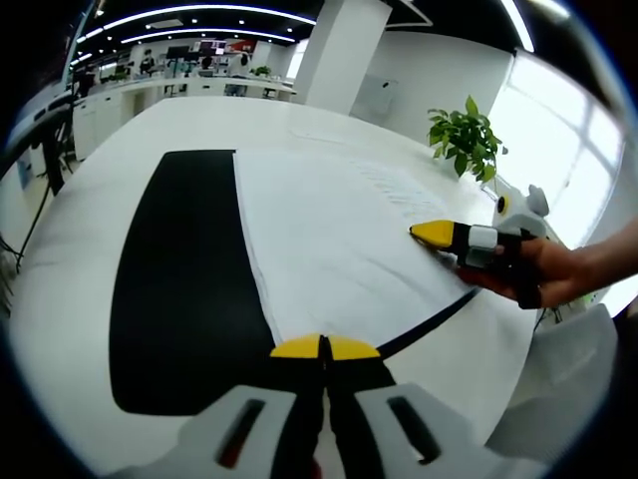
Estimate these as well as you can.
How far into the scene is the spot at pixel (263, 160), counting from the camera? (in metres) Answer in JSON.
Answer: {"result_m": 0.281}
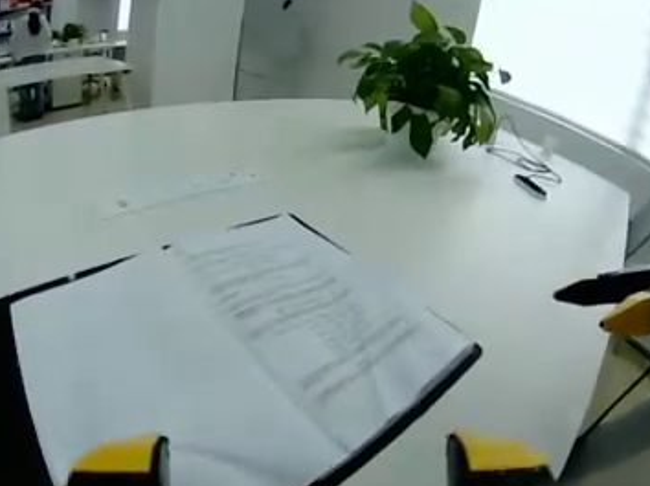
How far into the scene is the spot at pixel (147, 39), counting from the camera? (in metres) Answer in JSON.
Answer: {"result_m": 2.331}
